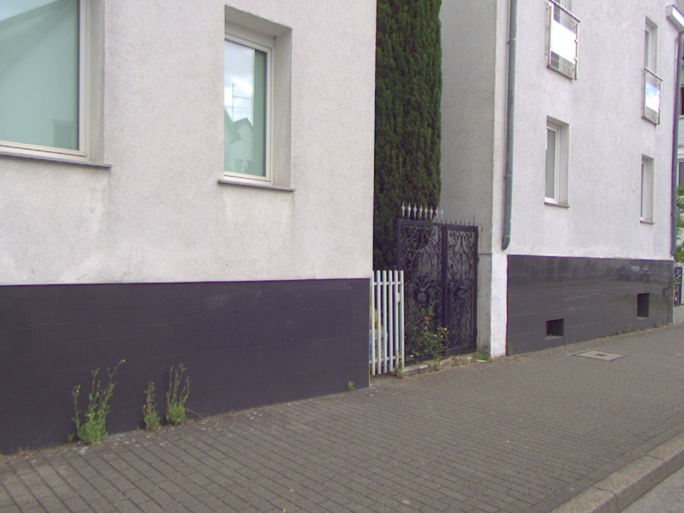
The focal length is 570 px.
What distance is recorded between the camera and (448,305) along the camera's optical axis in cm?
794

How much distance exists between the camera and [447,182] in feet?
29.1

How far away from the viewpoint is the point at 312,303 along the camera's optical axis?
5585 mm

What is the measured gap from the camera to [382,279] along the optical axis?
7.81m

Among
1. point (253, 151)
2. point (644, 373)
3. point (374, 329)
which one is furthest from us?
point (644, 373)

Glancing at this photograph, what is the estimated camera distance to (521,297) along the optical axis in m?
8.88

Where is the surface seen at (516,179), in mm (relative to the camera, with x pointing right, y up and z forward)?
(2613, 1111, 8784)

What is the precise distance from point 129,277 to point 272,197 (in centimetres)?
156

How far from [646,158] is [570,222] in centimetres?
466

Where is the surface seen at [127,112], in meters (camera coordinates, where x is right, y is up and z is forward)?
(-1.64, 1.06, 4.23)

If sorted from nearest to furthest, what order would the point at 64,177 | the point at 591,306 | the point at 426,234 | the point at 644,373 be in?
the point at 64,177, the point at 644,373, the point at 426,234, the point at 591,306

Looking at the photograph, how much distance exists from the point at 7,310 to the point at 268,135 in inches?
113

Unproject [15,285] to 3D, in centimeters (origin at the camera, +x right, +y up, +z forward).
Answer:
(-218, -19, 363)

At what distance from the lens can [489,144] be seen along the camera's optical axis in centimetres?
836

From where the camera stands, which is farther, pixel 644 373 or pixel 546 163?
pixel 546 163

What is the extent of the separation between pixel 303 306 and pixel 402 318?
71.0 inches

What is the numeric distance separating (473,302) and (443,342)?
1023 millimetres

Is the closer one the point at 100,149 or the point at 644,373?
the point at 100,149

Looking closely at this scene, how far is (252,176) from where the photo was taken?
539 cm

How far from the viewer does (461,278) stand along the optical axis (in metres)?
8.14

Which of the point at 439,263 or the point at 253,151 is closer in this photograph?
the point at 253,151

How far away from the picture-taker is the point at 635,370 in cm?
782

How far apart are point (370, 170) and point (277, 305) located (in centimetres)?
191
